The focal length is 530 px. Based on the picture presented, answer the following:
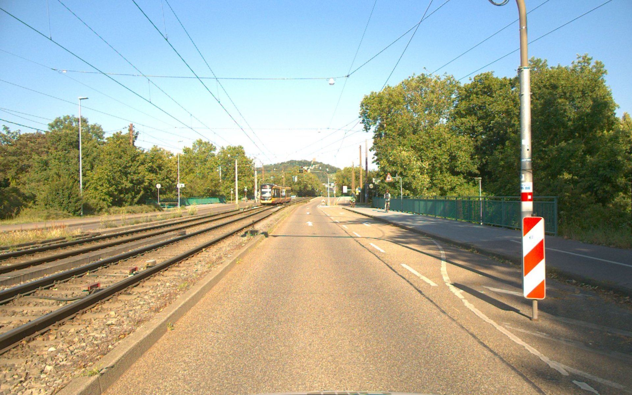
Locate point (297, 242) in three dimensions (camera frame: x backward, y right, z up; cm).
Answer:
(-1856, -84, -159)

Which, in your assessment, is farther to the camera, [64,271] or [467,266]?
[467,266]

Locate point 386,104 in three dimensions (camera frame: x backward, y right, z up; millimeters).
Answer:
(-70083, 8644, 11235)

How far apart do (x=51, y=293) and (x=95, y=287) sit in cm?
78

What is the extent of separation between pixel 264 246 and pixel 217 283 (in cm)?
729

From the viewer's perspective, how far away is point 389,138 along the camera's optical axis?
72.7 metres

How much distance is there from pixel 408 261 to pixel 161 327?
8.23 m

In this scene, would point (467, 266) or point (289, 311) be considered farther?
point (467, 266)

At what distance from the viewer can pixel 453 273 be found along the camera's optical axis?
11.1 meters

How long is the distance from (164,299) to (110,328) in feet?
5.19

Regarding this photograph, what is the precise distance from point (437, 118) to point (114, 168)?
4202 cm

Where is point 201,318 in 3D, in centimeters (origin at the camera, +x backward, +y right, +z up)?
(-673, -151, -149)

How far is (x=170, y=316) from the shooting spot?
20.5 ft

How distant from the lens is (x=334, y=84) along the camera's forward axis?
103ft

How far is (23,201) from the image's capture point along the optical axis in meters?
54.9

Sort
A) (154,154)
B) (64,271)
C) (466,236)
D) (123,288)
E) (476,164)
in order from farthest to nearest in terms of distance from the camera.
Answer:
(154,154)
(476,164)
(466,236)
(64,271)
(123,288)

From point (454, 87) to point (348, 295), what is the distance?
6630 cm

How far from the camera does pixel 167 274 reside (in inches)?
427

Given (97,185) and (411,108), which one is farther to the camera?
(411,108)

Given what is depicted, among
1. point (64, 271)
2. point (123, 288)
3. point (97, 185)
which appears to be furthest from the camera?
point (97, 185)

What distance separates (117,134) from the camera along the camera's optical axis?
239ft

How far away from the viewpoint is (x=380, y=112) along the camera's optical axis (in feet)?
246

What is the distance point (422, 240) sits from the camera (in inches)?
786
